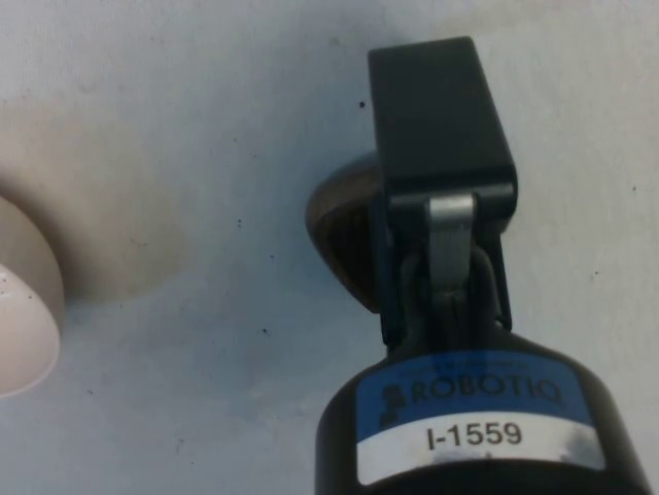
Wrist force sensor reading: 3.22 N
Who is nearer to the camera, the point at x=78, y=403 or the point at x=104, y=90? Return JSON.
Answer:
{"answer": "point at x=104, y=90"}
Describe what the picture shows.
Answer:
A black Robotiq gripper is over a pale, speckled surface, with a dark brown object partly hidden beside it and a whitish, rounded cup-like object at the left edge.
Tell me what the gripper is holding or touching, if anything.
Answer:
It is right at a dark brown, curved object and may be touching it, but the gripper hides too much to tell whether it's held.
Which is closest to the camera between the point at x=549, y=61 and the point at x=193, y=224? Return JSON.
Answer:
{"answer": "point at x=549, y=61"}
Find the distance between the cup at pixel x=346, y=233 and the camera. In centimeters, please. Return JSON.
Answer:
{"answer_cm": 27.0}
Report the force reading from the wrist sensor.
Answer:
The wrist force sensor reads 3.22 N.
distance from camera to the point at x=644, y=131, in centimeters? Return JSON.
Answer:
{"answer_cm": 26.0}
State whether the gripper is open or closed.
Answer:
Can't tell from this view.
